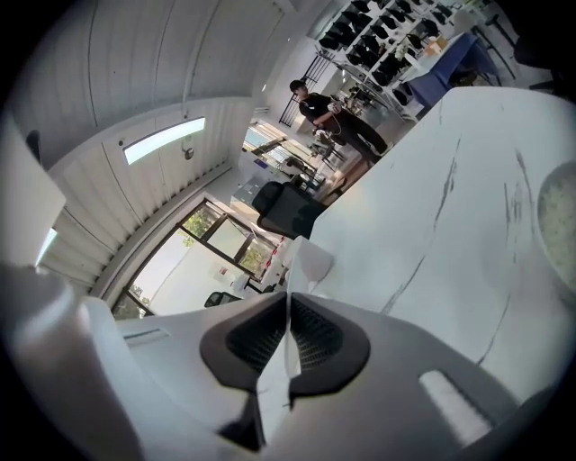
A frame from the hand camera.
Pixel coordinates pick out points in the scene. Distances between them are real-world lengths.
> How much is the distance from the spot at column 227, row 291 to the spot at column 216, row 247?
Somewhere around 101.1cm.
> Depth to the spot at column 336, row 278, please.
Around 26.3cm.
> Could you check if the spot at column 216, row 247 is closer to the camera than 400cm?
Yes
